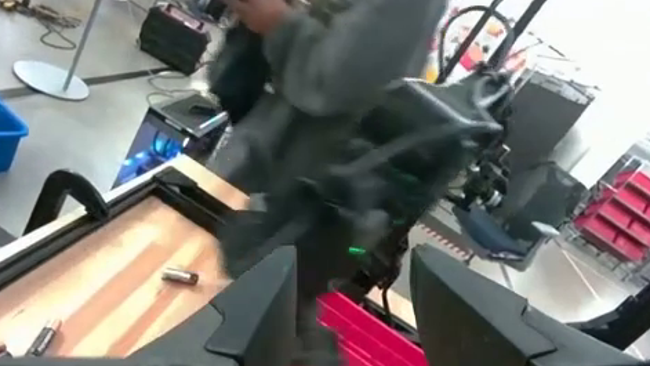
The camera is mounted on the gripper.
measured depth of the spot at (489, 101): 467 mm.
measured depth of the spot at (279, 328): 80 mm.
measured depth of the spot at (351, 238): 287 mm.
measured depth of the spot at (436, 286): 87 mm.
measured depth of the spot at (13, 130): 1795 mm.
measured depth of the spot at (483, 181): 1728 mm.
